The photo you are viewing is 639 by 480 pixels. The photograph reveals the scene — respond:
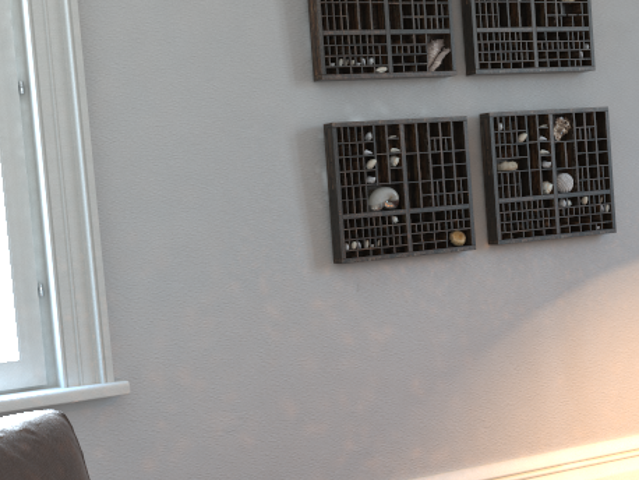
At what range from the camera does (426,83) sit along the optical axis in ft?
12.6

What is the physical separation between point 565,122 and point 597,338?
0.72 m

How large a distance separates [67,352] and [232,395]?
0.49m

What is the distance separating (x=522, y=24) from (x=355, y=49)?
2.14ft

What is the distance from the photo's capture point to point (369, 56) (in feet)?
12.1

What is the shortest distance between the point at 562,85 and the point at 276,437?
1.50 metres

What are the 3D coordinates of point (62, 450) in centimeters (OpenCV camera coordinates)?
(-53, 43, 255)

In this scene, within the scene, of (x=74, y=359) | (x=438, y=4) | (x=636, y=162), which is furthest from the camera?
(x=636, y=162)

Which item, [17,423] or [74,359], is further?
[74,359]

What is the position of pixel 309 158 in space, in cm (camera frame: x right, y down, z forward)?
(-3, -24, 365)

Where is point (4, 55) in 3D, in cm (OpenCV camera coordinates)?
(-84, -50, 331)

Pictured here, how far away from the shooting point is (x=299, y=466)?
3.59m

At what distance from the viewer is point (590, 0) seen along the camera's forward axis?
13.3ft

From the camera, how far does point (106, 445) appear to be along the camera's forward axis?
132 inches

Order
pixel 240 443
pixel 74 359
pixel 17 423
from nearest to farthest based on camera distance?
pixel 17 423
pixel 74 359
pixel 240 443

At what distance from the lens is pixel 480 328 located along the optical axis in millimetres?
3883

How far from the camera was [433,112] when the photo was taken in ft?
12.6

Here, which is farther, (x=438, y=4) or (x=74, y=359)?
(x=438, y=4)

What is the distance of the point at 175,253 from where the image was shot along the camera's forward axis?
11.3 feet

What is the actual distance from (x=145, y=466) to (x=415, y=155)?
3.98 feet

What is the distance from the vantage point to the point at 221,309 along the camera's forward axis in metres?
3.51

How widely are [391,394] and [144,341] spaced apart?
2.61 ft

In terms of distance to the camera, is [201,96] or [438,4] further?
[438,4]
